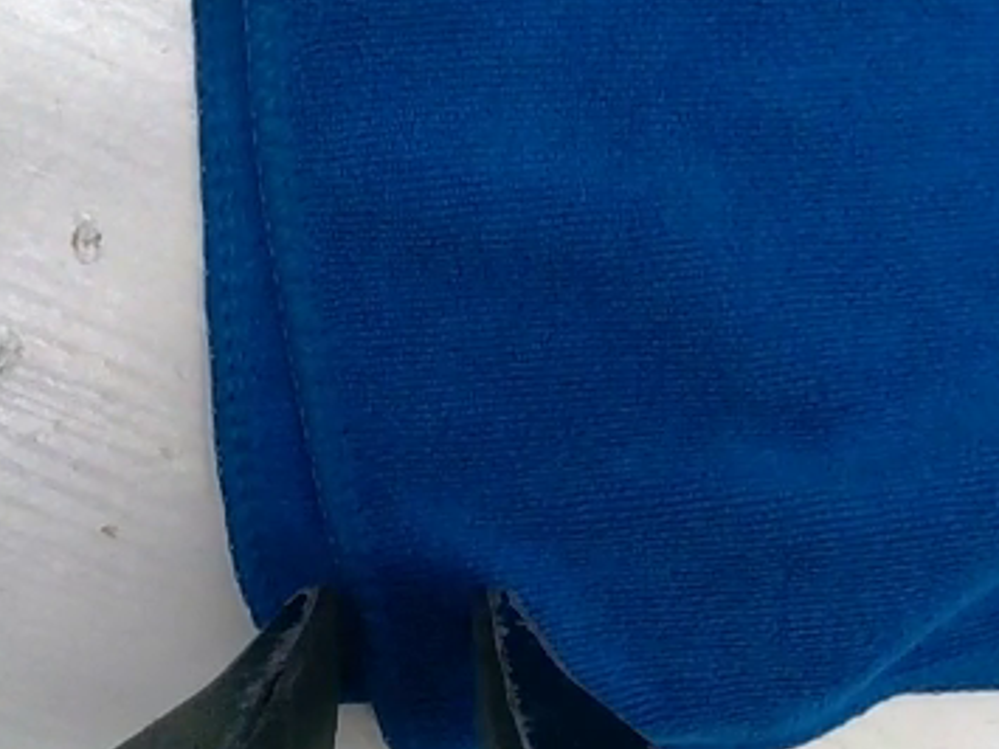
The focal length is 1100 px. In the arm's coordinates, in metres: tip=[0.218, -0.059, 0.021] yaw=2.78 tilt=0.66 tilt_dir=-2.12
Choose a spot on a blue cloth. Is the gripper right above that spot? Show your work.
Blue cloth: at (778, 175)
Spot straight below the gripper: (401, 581)
Error right in the image: about 0.054 m
Error up in the image: about 0.057 m
Image right, in the arm's axes = (cos(yaw), sin(yaw)) = (cos(2.78), sin(2.78)) = (-0.935, 0.354)
Image up, in the arm's axes = (-sin(yaw), cos(yaw)) = (-0.354, -0.935)
Move = error right * image right + error up * image up = 0.054 * (-0.935, 0.354) + 0.057 * (-0.354, -0.935) = (-0.071, -0.034) m
Target = tip + move = (0.218, -0.059) + (-0.071, -0.034) = (0.147, -0.093) m
Distance to move = sqrt((-0.071)^2 + (-0.034)^2) = 0.079 m
Lined up (within 0.02 m)? 0.079 >= 0.02, so no
